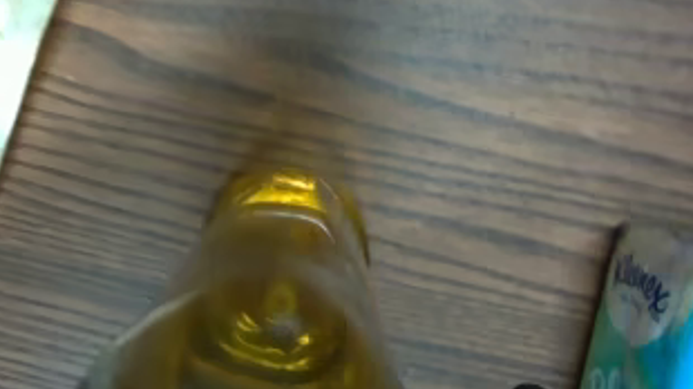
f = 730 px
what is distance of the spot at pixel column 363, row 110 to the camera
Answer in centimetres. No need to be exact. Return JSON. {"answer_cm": 20}
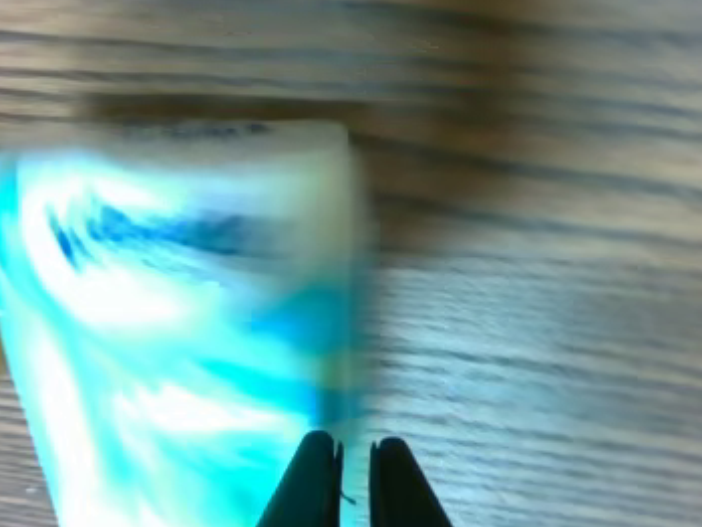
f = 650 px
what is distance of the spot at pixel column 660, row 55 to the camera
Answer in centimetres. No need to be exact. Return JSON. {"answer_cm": 10}
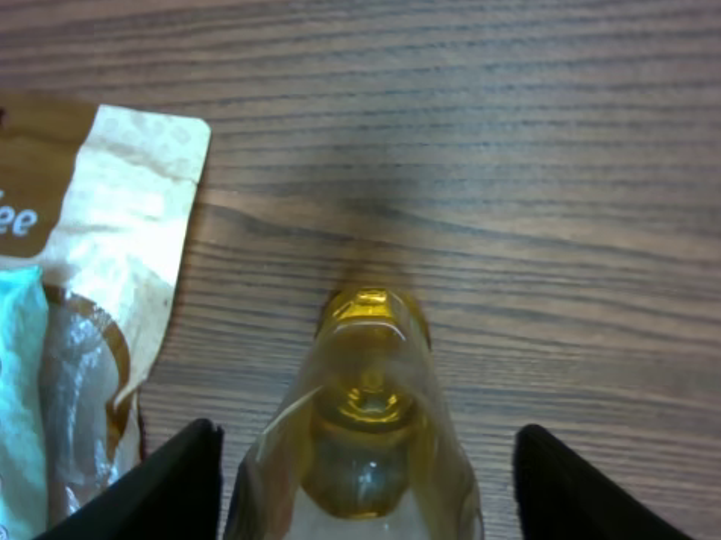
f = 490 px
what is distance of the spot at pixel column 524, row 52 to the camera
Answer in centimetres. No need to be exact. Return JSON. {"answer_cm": 19}
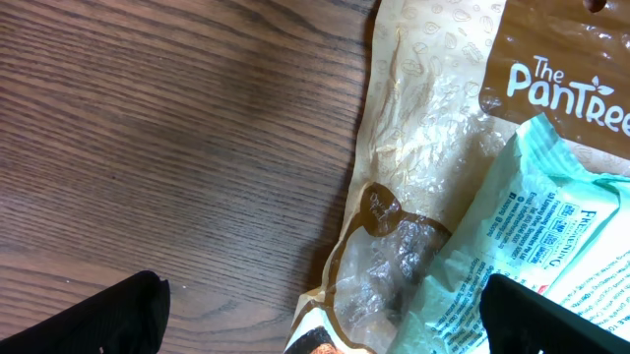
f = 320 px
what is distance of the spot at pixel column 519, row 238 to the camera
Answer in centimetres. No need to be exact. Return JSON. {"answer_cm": 10}
